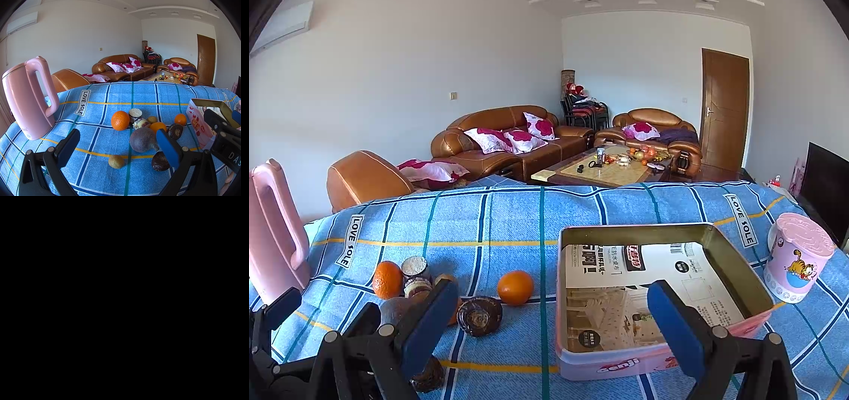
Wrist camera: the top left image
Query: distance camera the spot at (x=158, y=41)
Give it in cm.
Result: approx. 314.0 centimeters
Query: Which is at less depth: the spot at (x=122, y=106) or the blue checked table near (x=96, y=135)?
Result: the blue checked table near (x=96, y=135)
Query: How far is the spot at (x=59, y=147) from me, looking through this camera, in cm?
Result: approx. 6.5 centimeters
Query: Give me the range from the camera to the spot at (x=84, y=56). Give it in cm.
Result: approx. 203.0 centimeters
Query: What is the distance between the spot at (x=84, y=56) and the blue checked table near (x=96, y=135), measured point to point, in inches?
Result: approx. 93.3 inches
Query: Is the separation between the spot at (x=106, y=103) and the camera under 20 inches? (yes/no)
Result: yes
